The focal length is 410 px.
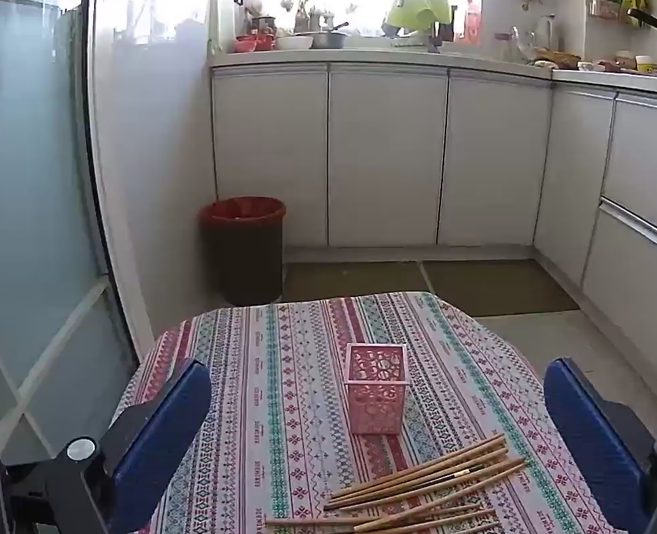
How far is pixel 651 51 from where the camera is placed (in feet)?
3.672

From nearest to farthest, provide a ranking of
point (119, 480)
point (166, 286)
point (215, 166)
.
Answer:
point (119, 480) < point (166, 286) < point (215, 166)

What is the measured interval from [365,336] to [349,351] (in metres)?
0.195

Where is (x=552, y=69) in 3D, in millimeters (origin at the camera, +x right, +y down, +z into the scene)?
(771, -698, 1165)

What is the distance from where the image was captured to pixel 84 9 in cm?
36.8

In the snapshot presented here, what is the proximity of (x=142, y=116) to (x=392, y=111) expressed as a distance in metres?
0.818

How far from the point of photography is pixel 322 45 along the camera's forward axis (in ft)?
4.877

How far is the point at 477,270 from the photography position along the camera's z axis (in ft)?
4.819

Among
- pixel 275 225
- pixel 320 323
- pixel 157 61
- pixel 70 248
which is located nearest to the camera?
pixel 70 248

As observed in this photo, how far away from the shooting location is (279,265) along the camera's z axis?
1315 mm

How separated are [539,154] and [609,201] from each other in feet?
1.405

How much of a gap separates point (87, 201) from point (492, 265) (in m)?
1.404

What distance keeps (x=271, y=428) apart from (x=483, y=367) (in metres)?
0.343

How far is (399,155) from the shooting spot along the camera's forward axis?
1345 millimetres

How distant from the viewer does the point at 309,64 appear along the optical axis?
3.990 feet

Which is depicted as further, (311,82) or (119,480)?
(311,82)

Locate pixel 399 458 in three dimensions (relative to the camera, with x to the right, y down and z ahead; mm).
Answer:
(82, 239, 466)

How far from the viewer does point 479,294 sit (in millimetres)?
1317

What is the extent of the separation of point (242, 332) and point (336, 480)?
346mm

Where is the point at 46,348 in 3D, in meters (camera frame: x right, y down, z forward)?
(-0.316, 0.091, 0.371)

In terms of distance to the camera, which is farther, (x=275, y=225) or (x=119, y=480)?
(x=275, y=225)

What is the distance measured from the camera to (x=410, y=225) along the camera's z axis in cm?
146.3

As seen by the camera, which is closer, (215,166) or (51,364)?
(51,364)
